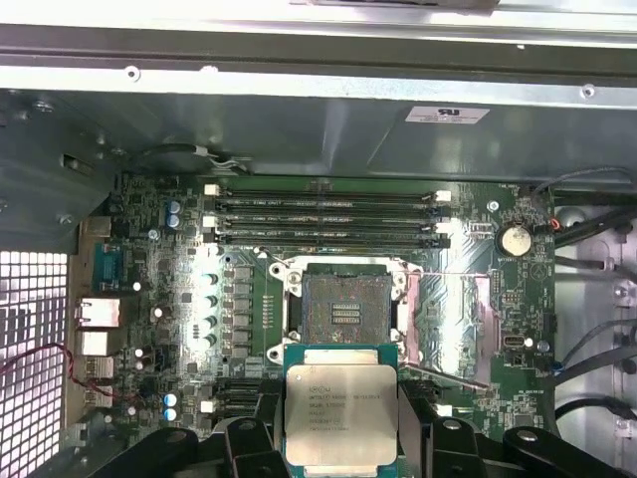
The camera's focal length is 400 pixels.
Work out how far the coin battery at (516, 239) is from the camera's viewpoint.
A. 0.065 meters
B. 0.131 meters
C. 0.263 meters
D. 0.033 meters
C
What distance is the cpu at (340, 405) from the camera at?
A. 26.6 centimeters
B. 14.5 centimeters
B
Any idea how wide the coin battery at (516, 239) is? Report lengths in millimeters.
23 millimeters
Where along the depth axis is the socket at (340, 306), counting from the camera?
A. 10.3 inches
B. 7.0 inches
A
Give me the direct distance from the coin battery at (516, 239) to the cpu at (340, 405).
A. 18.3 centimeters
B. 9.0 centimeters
A
